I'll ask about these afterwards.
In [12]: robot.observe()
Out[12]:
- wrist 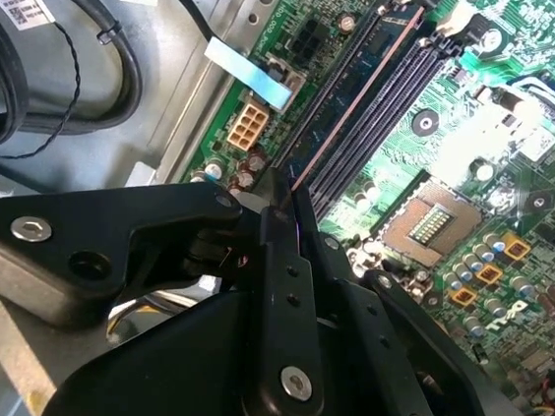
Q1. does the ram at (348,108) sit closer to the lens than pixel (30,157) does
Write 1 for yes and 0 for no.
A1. 1

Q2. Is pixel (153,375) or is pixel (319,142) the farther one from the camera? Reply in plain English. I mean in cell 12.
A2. Probably pixel (319,142).

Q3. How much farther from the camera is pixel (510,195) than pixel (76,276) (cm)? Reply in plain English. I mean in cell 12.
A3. Just about 12.6 centimeters.

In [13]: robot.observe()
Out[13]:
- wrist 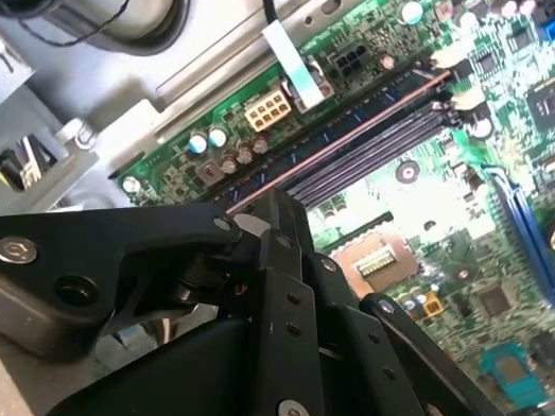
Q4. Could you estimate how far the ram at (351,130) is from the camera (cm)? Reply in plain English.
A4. Roughly 17.0 centimeters.

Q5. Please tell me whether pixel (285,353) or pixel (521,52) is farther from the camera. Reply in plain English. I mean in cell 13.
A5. Pixel (521,52) lies farther out.

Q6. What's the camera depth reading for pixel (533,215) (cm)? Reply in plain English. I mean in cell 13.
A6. Around 21.5 centimeters.

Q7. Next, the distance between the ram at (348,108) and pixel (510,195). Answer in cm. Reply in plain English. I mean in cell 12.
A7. Approximately 9.5 centimeters.

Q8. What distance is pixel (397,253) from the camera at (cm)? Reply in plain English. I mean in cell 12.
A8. I'd say 20.4 centimeters.

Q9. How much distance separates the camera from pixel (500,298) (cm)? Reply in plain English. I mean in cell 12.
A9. Around 22.2 centimeters.

